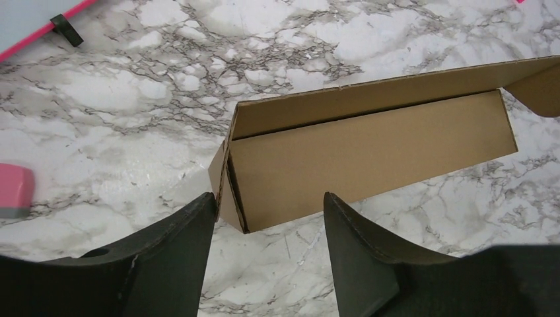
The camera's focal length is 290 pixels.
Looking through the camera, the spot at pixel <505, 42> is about 54.6 cm away.
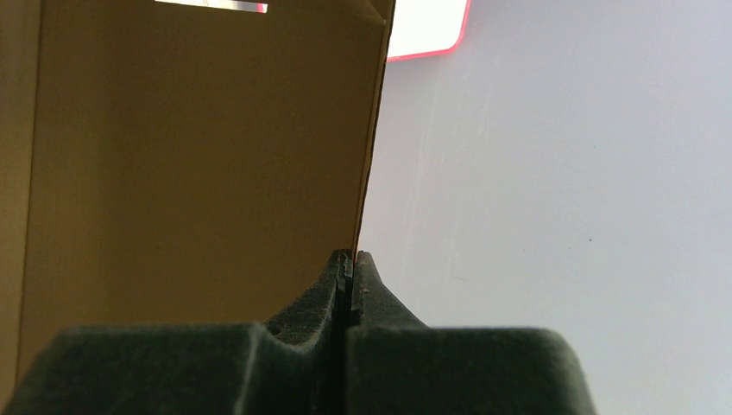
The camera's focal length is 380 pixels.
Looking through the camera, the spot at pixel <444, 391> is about 2.9 cm away.
